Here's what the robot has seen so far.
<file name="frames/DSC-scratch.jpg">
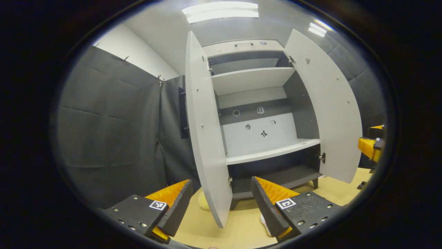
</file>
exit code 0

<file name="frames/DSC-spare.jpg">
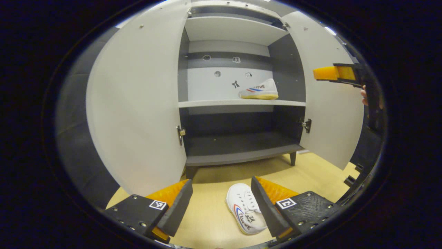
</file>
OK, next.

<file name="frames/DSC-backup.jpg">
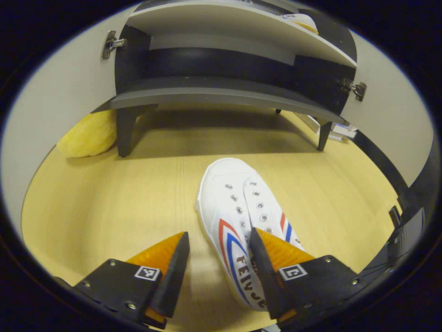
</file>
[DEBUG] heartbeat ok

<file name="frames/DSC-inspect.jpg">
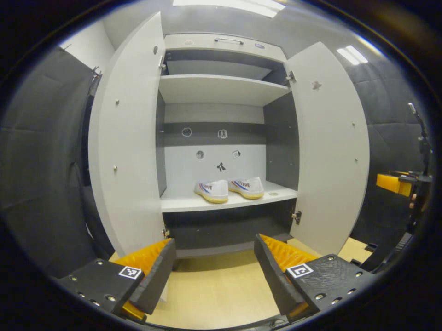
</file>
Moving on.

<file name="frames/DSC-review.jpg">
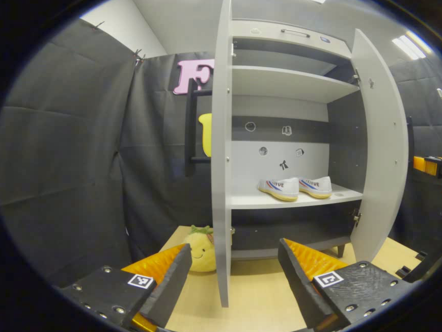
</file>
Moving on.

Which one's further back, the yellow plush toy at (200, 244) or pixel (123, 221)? pixel (123, 221)
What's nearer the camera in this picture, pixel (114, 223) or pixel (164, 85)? pixel (114, 223)
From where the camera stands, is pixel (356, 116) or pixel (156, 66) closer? pixel (356, 116)
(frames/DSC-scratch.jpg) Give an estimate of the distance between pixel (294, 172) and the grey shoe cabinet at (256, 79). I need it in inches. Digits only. 26.3
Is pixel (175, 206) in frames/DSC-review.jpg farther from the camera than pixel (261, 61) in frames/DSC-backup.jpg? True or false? true
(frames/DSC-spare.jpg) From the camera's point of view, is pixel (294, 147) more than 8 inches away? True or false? true
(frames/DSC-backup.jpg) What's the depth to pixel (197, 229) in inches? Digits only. 5.8
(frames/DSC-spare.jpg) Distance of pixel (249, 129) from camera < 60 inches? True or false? true
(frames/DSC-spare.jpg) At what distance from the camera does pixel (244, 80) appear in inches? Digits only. 21.0
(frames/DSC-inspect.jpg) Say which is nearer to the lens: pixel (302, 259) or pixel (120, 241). pixel (302, 259)
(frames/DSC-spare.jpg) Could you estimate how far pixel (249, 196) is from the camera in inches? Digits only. 8.8
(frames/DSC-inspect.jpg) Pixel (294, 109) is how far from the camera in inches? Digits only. 17.6
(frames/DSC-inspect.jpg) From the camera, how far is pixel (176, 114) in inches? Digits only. 22.3
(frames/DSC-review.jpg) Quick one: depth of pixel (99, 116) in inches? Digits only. 29.6
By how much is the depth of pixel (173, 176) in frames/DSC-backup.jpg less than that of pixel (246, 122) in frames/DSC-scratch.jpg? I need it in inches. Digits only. 19.5
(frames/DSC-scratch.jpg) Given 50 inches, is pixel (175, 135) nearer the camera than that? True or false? true
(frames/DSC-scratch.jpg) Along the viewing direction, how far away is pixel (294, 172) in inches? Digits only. 19.2
